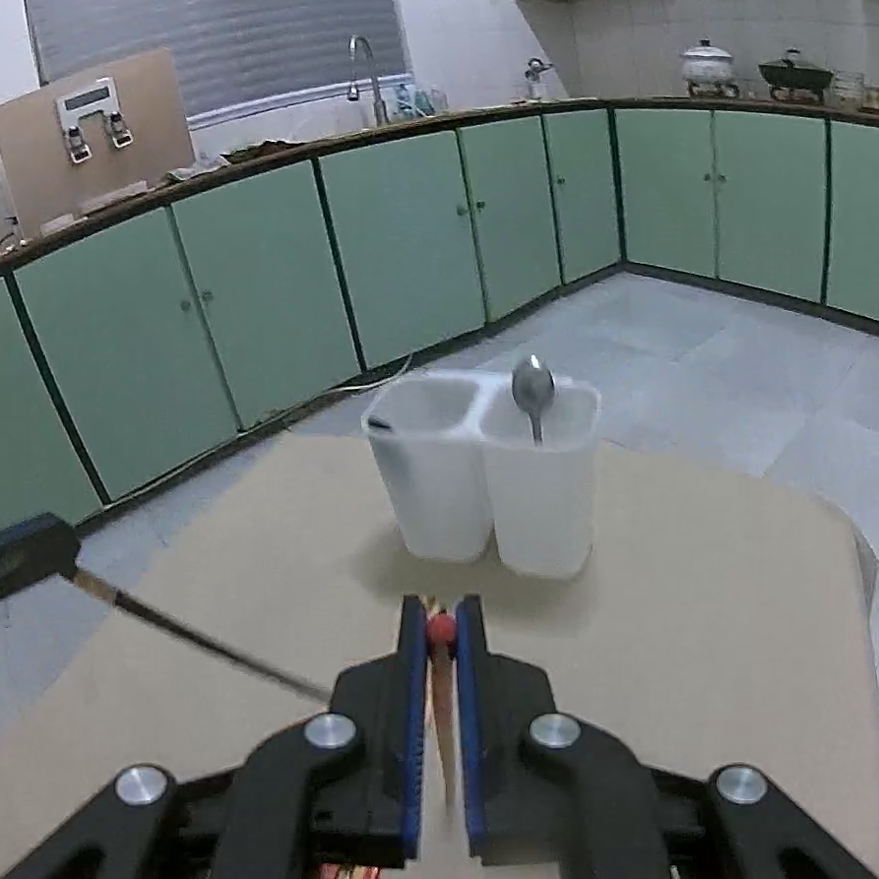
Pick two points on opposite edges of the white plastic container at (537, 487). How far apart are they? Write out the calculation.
Physical size ≈ 6.8 cm
Edge pixels: (485, 474), (594, 480)
Apparent size = √((594 - 485)² + (480 - 474)²) = 109 px
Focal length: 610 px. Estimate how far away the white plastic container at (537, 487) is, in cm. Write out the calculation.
Distance = focal length × physical size / apparent size = 610 × 6.8 / 109 = 38.1 cm
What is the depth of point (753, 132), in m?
1.70
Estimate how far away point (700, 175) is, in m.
1.97
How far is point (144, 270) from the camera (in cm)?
133.4
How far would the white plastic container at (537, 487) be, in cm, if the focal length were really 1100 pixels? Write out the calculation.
Distance = focal length × physical size / apparent size = 1100 × 6.8 / 109 = 68.6 cm
